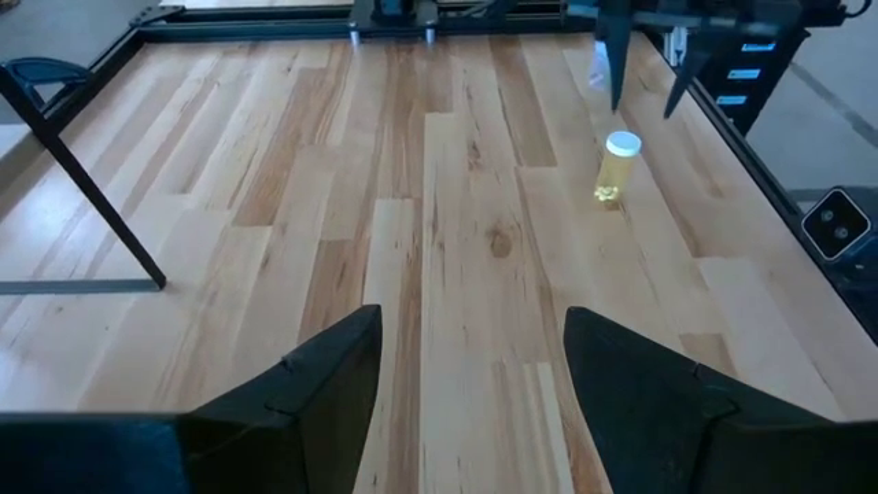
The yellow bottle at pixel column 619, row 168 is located 31.6 cm from the end effector's fingertips.
